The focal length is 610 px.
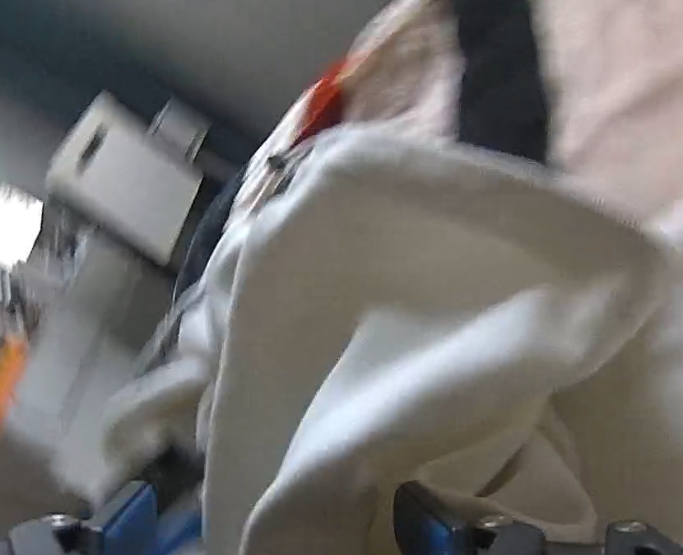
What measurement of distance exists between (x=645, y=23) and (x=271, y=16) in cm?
161.2

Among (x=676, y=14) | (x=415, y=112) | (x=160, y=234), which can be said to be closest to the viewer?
(x=676, y=14)

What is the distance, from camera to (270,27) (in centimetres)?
176.6

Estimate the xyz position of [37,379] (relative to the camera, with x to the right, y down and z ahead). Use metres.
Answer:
(-0.680, 0.217, 1.241)

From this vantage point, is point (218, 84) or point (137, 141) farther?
point (218, 84)

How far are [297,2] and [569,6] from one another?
147.6 centimetres

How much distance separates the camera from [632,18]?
12.64 inches

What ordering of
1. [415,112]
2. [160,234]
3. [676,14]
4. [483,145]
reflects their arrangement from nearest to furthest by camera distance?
[676,14]
[483,145]
[415,112]
[160,234]

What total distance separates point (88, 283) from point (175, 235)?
0.813ft

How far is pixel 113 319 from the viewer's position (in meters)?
1.42

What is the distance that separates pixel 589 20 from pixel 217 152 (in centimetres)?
172.6

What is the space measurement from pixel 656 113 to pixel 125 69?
1901 millimetres

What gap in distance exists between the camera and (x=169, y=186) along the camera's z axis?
1520 mm

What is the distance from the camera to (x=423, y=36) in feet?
1.74

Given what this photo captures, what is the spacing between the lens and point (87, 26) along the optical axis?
176.2 centimetres

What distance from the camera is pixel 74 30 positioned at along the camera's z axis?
1762mm

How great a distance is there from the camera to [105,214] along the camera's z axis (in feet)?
4.40

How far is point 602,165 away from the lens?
0.954ft

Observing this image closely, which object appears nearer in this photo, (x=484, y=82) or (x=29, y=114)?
(x=484, y=82)

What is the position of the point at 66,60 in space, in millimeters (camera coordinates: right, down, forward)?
(-892, -753, 1816)

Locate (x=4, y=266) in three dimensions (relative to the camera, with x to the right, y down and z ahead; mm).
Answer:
(-992, -55, 1624)

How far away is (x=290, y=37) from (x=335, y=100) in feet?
4.35

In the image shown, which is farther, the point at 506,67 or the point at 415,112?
the point at 415,112
